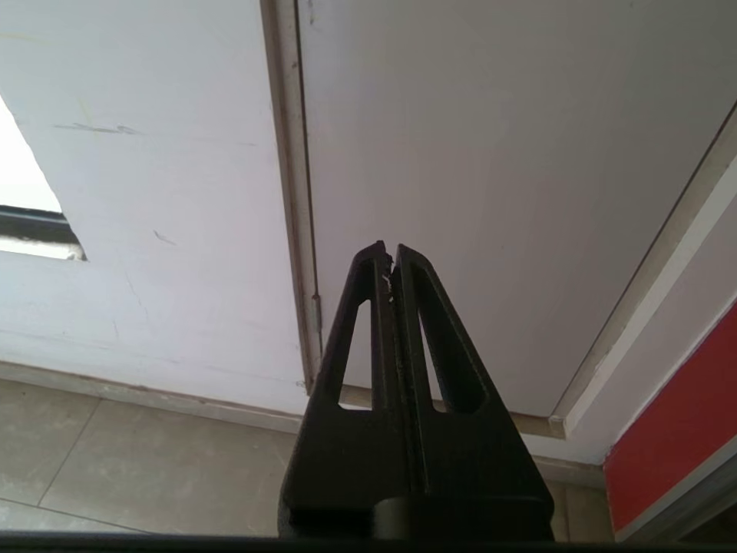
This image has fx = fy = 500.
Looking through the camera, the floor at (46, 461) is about 44.7 in away.
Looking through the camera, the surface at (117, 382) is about 47.3 in away.
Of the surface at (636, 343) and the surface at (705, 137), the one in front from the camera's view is the surface at (705, 137).
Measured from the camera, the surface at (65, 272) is 36.5 in away.
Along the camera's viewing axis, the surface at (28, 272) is 37.2 in out.
